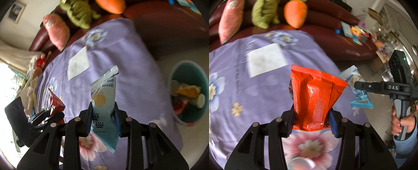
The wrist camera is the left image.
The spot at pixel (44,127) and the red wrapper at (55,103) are 2.5 in apart.
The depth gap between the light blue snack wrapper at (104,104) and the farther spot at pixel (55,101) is 1.8 in.
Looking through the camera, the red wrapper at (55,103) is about 5.8 in away.
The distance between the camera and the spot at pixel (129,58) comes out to 9.0 in.
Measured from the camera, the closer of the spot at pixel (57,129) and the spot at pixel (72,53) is the spot at pixel (57,129).
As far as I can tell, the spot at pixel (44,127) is 4.7 in from the camera.
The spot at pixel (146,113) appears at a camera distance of 6.4 in.
